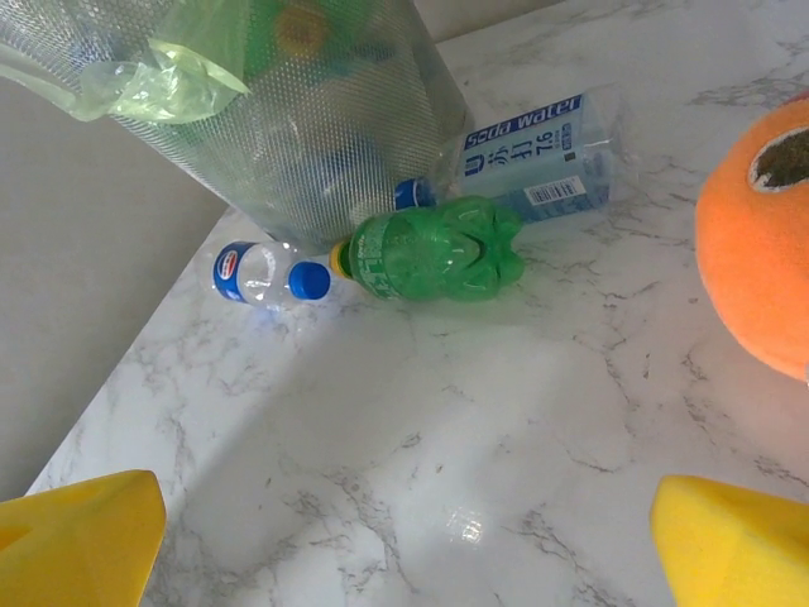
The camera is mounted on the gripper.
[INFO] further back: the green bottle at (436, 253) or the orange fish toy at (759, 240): green bottle
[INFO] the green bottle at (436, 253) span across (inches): 2.1
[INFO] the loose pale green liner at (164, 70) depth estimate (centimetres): 26.7
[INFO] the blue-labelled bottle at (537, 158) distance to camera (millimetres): 279
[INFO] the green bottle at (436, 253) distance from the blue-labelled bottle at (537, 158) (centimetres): 7.8
